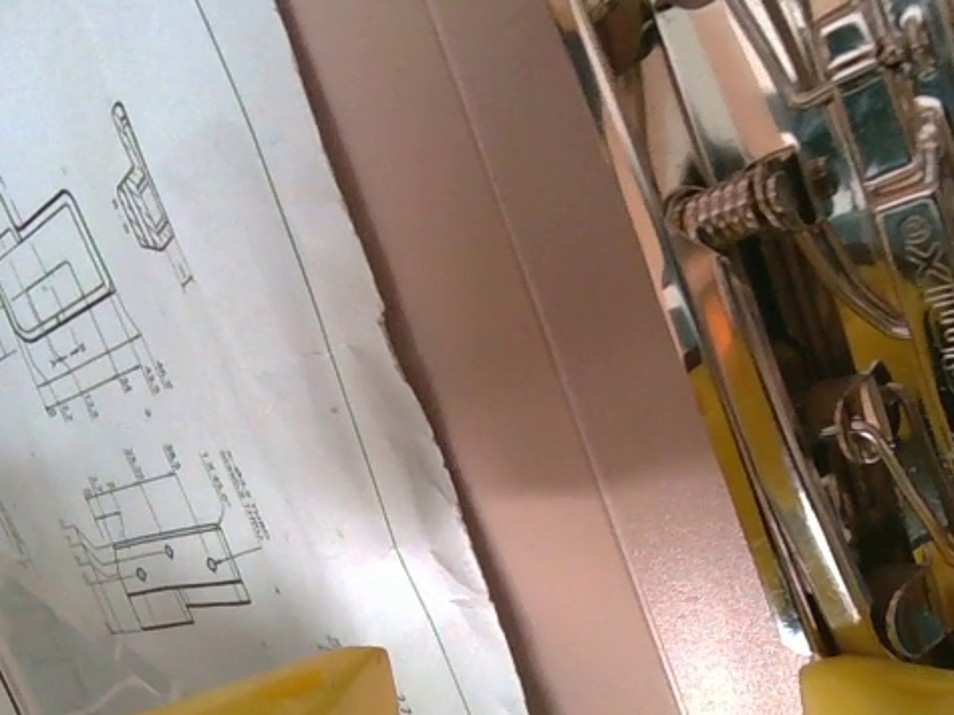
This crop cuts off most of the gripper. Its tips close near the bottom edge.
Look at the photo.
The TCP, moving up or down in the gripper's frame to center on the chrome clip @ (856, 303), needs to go 4.5 cm up.
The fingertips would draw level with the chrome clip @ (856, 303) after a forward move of 0.7 cm.
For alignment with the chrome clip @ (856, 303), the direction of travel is right.
